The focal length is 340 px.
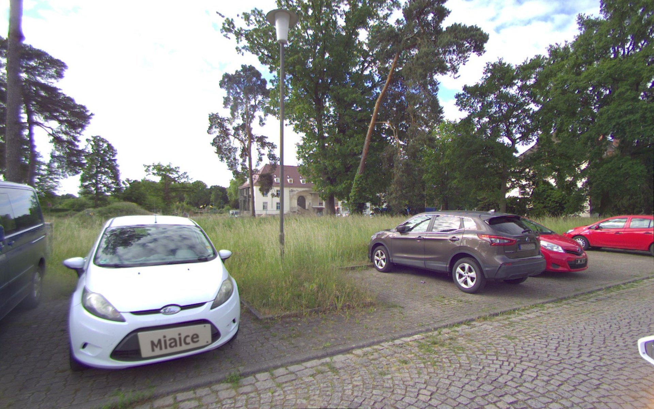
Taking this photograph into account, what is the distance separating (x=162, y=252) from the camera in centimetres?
524

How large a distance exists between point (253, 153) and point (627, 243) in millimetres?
42476

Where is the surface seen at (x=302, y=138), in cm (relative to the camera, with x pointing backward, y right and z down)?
(-3745, -296, -737)

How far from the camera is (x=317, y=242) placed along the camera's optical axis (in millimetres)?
6559

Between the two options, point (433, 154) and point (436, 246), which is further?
point (433, 154)

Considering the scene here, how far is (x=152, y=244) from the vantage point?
5.86 metres

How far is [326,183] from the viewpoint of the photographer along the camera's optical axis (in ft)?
109

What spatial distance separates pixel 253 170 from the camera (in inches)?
1847

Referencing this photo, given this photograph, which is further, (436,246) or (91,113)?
(91,113)

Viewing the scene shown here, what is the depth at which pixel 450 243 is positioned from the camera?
693cm

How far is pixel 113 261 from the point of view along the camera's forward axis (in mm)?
4945

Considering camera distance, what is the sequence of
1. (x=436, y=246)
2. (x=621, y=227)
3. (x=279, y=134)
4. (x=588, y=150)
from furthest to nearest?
(x=588, y=150), (x=621, y=227), (x=436, y=246), (x=279, y=134)

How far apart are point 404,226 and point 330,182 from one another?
27292mm

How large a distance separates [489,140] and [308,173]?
1814 centimetres

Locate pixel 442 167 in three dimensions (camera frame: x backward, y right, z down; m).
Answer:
(-63.35, 21.31, -7.23)

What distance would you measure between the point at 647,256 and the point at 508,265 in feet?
29.2

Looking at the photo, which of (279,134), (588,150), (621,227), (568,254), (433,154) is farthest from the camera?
(433,154)

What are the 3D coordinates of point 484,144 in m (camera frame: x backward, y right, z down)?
(-33.09, 15.25, -5.93)

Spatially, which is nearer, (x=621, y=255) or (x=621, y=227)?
(x=621, y=255)

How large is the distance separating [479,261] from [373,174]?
2691 centimetres

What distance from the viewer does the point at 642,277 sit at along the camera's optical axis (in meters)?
8.01

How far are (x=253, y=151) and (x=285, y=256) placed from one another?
4379cm

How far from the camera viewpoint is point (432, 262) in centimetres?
735
